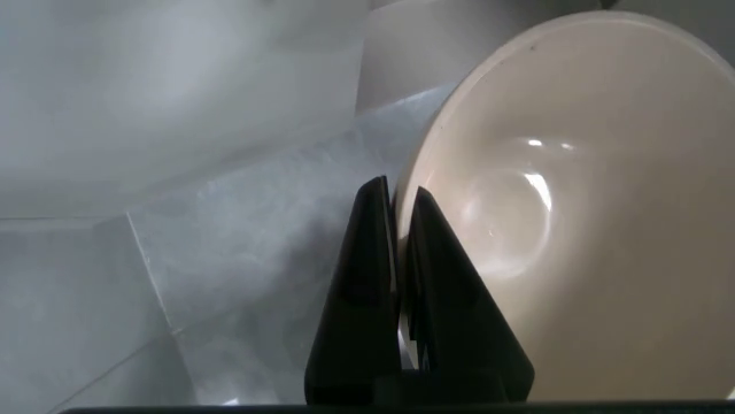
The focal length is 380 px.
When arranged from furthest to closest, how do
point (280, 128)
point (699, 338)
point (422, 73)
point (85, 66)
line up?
1. point (422, 73)
2. point (280, 128)
3. point (85, 66)
4. point (699, 338)

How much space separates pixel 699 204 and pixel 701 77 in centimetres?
5.2

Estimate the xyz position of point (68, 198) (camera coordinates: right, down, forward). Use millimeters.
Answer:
(-328, -15, 409)

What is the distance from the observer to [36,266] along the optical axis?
1.521ft

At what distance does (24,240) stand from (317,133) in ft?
1.307

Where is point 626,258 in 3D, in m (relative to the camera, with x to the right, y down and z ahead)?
(0.115, 0.021, 0.165)

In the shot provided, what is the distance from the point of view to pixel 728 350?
0.128m

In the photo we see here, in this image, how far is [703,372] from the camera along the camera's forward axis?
13.0cm

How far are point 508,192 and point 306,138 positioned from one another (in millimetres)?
438

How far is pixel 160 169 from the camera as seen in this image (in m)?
0.446

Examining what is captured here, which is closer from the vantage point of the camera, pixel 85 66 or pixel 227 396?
pixel 85 66

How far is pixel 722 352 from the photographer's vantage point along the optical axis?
0.425 feet

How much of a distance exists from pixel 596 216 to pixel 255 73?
249 mm

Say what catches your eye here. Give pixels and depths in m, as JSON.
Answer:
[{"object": "bowl", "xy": [551, 219], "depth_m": 0.176}]

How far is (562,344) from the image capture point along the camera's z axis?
164 millimetres

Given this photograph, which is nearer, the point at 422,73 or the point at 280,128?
the point at 280,128

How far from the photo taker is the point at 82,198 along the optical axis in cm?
43.0

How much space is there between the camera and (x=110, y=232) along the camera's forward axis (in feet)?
2.047
